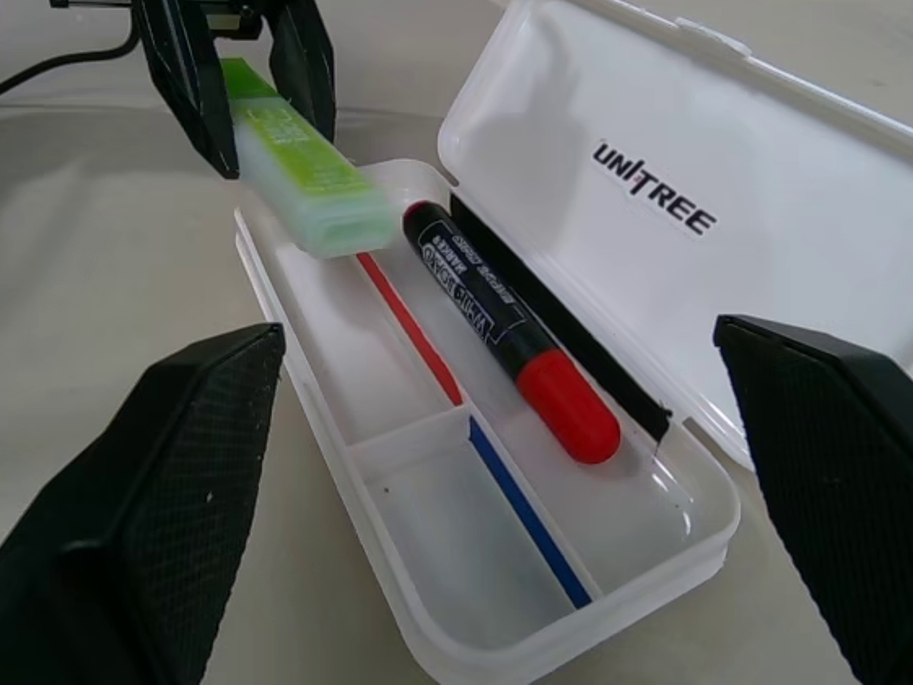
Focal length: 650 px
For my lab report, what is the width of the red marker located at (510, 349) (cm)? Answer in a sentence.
I'd estimate 1.3 cm.

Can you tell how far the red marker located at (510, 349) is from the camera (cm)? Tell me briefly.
15.2 cm from the camera.

